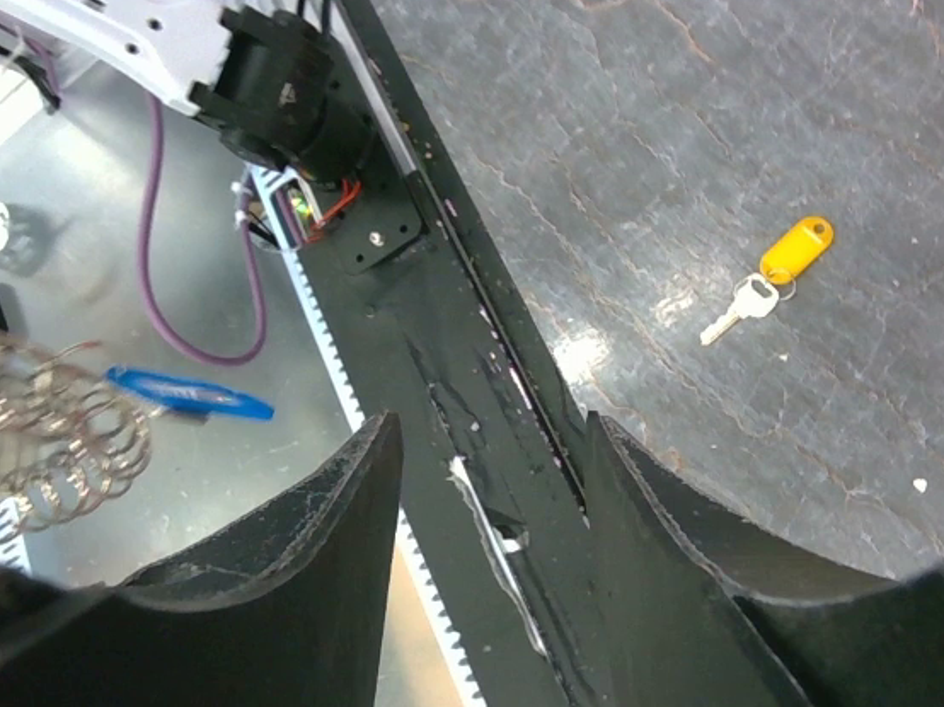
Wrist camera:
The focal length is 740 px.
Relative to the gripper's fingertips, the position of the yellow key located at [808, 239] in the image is higher.
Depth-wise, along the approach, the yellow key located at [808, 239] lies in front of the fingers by 238mm.
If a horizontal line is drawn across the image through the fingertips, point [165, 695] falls below it.
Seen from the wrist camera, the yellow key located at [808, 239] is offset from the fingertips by 185mm to the right.
